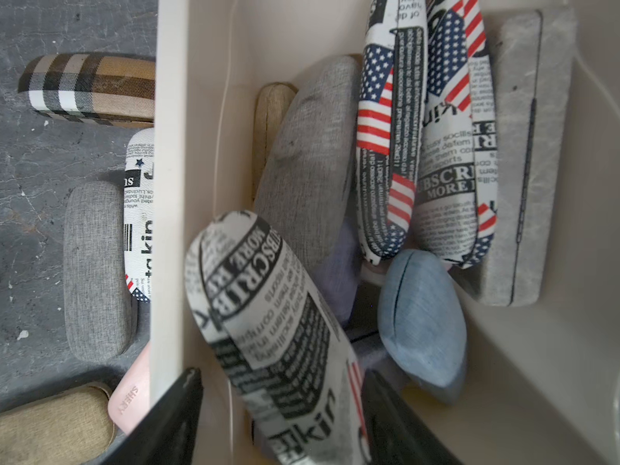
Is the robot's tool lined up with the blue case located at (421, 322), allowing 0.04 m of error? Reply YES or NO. NO
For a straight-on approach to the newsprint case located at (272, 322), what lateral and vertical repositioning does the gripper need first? To aim the arm at the newsprint case located at (272, 322), jog it 0.004 m to the left and 0.031 m up.
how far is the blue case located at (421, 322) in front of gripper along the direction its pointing The approach depth from the fingertips to the blue case located at (421, 322) is about 0.047 m.
